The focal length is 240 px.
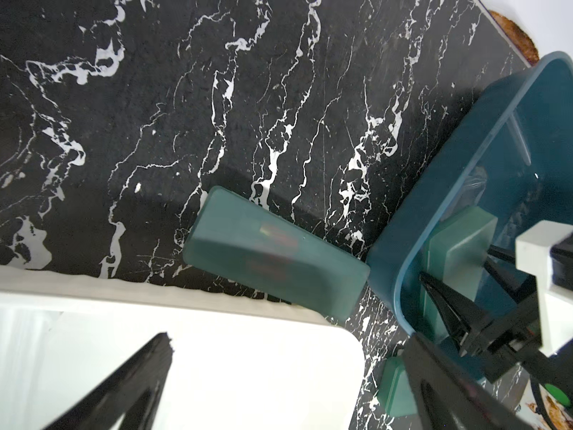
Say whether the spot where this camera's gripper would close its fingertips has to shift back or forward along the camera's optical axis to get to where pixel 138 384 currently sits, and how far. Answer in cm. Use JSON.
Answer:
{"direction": "back", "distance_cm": 2.1}

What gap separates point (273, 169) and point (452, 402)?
0.206 m

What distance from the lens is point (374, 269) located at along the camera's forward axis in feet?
0.885

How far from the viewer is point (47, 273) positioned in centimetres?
18.0

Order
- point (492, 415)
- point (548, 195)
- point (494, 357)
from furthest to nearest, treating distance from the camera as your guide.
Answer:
point (548, 195), point (494, 357), point (492, 415)

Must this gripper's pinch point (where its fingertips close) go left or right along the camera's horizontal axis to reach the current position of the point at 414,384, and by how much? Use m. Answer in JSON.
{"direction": "right", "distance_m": 0.049}

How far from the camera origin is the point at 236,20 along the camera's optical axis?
0.208 meters

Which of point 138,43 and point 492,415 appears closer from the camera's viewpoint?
point 492,415

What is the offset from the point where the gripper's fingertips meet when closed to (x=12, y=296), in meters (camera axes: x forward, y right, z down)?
(0.038, -0.150, -0.007)

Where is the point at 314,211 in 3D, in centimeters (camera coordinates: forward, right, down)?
(26.9, 3.1, -0.4)

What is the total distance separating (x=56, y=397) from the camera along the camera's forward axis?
19.5 centimetres

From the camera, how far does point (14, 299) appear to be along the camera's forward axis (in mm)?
134

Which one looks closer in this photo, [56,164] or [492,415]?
[492,415]

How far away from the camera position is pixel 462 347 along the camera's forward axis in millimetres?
221

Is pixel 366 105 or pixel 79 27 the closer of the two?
pixel 79 27

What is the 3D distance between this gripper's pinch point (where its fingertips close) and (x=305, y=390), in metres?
0.239

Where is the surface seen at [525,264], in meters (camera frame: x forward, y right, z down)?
(0.159, 0.160, 0.031)

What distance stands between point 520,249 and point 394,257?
0.322 feet

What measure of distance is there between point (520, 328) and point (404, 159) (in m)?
0.190

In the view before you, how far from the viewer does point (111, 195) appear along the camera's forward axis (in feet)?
0.657

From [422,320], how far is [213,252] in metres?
0.291

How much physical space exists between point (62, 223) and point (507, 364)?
37.1cm

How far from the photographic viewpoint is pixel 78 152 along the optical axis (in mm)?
188

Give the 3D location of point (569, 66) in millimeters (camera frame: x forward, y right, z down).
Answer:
(261, 318, -156)

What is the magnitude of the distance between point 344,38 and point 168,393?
1.211 feet

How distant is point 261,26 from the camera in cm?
21.7

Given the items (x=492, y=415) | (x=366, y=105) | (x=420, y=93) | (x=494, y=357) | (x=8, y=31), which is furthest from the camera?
(x=420, y=93)
